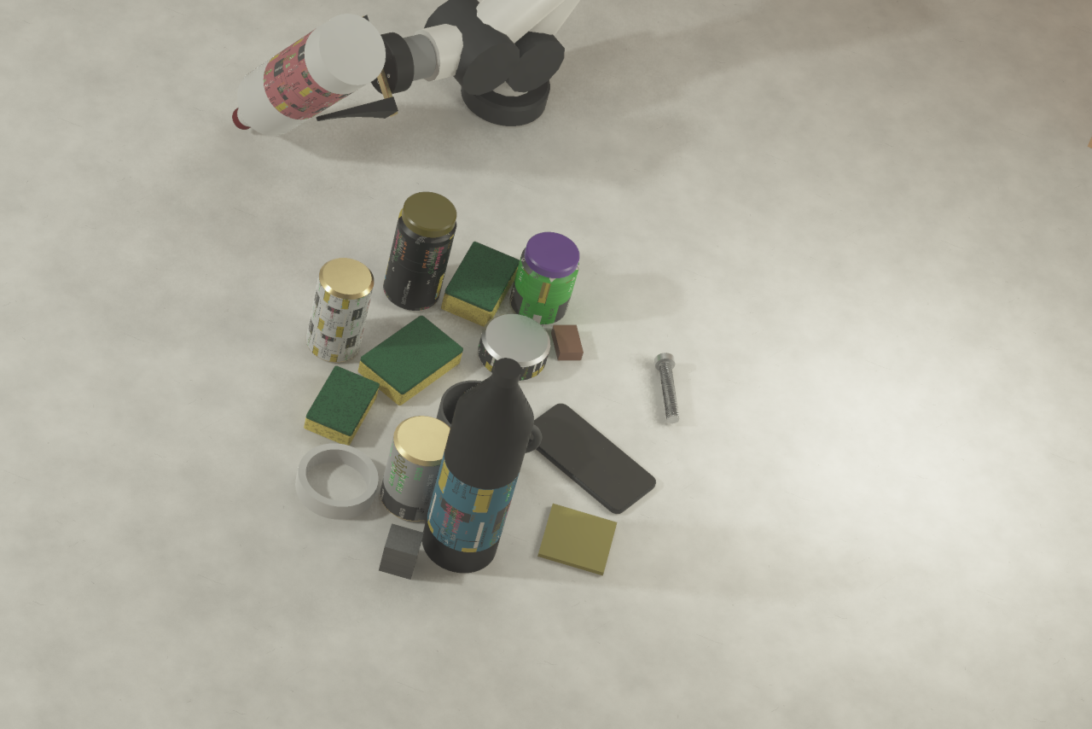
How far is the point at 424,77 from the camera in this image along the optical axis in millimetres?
3993

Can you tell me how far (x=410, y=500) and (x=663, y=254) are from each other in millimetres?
579

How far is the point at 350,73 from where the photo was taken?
3.764 meters

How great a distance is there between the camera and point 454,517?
3.586m

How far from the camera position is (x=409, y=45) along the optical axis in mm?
3968

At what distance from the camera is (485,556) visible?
3.647 meters

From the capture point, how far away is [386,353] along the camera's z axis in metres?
3.815

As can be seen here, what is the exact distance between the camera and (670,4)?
436.8 cm

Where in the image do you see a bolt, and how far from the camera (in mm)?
[668,385], 3880 mm

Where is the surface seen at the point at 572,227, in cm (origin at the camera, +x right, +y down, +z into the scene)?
(3.3, -17.4, 405.2)

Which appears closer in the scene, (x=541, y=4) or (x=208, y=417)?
(x=208, y=417)

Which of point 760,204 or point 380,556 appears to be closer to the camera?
point 380,556

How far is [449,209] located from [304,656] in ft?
1.986

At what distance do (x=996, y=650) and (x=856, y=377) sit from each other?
424 millimetres

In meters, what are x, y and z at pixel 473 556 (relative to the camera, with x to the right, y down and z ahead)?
(-0.083, 0.219, 3.633)

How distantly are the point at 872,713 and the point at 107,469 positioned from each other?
3.016 feet

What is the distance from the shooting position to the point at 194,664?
3.500 meters

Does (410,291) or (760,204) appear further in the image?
(760,204)

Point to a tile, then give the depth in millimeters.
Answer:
(577, 539), 3712 millimeters
